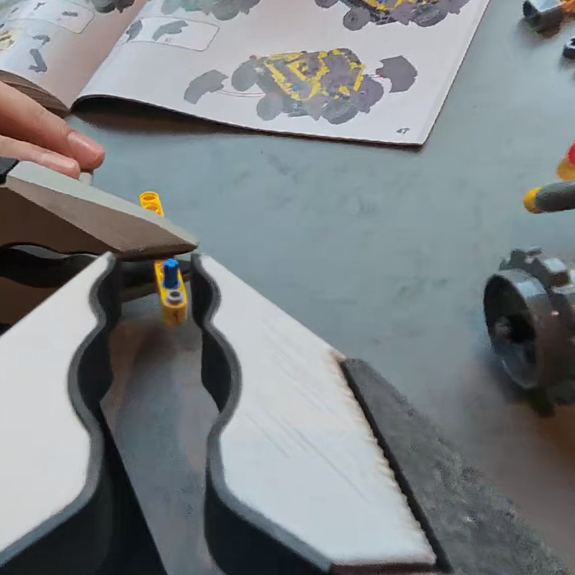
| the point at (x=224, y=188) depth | 22.7 cm |
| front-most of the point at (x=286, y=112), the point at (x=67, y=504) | the point at (x=67, y=504) |
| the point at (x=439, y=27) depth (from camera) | 25.4 cm |
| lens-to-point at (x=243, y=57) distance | 26.2 cm |
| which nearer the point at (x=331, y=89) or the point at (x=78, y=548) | the point at (x=78, y=548) |
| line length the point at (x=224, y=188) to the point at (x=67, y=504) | 17.9 cm |
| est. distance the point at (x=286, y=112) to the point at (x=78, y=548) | 21.2 cm |
